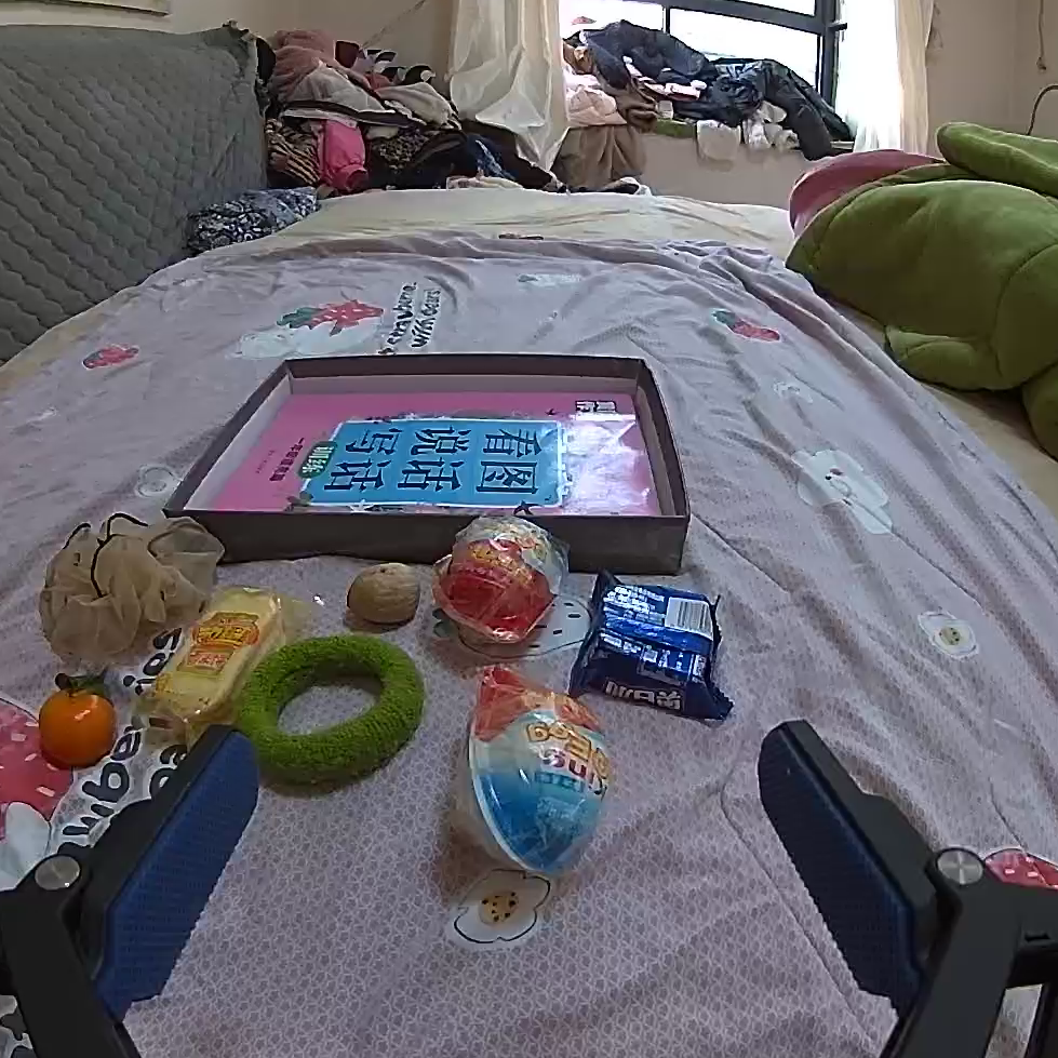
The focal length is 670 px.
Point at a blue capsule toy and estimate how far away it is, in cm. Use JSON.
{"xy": [539, 773], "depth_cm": 18.9}
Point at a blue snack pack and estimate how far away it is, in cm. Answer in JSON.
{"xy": [647, 644], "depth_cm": 27.4}
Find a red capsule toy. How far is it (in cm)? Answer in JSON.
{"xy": [504, 587], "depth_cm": 27.8}
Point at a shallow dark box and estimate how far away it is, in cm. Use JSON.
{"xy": [411, 539], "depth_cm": 35.0}
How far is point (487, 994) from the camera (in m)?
0.170
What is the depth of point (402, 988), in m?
0.171
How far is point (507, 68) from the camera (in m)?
2.014
